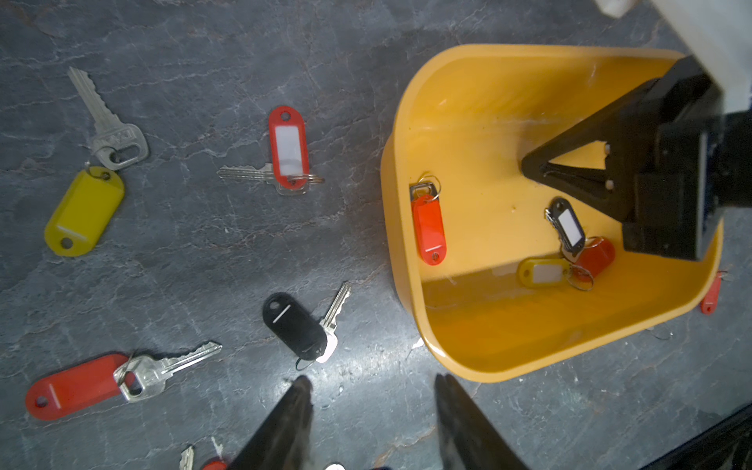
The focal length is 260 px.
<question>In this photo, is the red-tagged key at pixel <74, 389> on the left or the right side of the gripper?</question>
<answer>left</answer>
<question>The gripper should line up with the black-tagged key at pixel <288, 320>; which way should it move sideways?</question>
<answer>left</answer>
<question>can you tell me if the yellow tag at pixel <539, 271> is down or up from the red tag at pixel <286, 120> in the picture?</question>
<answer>down</answer>
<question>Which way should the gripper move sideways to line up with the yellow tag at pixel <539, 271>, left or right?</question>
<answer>right</answer>
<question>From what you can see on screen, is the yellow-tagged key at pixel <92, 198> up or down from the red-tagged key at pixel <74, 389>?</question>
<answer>up</answer>
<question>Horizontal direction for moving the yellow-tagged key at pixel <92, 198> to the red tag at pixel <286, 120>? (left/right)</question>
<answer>right</answer>
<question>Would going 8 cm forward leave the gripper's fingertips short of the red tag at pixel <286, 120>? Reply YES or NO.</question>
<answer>YES</answer>
